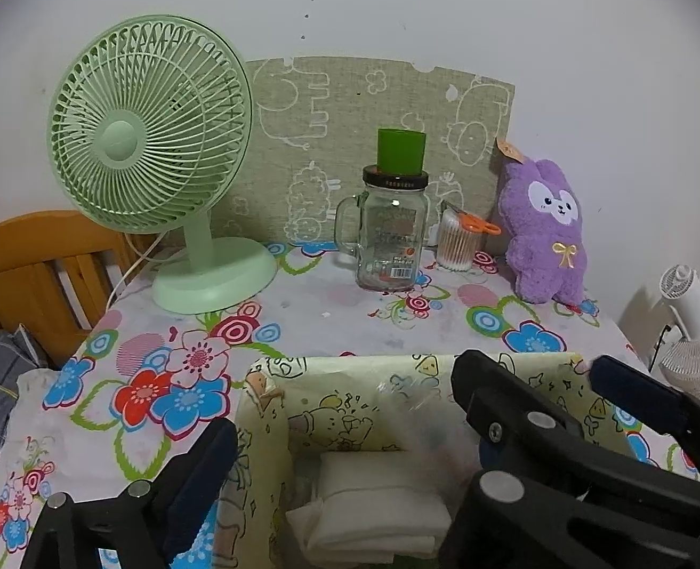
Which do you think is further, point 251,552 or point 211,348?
point 211,348

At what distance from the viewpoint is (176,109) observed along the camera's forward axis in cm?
20.3

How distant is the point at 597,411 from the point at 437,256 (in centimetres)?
34.3

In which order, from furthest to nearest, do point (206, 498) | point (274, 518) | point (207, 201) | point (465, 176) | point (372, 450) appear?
point (465, 176) > point (207, 201) > point (372, 450) > point (274, 518) > point (206, 498)

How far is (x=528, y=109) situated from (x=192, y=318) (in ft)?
1.766

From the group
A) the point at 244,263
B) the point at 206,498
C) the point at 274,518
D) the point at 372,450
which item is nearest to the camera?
the point at 206,498

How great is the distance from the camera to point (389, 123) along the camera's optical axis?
1.375 feet

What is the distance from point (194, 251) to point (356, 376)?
1.006ft

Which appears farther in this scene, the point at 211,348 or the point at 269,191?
the point at 269,191

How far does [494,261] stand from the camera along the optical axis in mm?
479

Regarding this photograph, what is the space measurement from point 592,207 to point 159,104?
639 mm

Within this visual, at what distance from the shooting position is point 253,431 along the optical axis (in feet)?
0.418

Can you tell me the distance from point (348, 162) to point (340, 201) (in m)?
0.059

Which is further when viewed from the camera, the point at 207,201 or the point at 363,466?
the point at 207,201

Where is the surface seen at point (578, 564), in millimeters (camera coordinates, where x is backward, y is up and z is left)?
(-25, -39, -34)

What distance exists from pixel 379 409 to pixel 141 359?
25.4 centimetres

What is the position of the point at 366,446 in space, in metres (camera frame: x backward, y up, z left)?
(-0.182, -0.097, -0.010)

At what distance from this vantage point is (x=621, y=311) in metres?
0.582

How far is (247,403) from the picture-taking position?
0.131m

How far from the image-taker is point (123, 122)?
0.627 feet

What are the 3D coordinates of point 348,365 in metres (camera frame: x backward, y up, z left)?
(-0.154, -0.039, 0.001)

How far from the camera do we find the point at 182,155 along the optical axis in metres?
0.229

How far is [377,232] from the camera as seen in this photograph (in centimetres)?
35.1
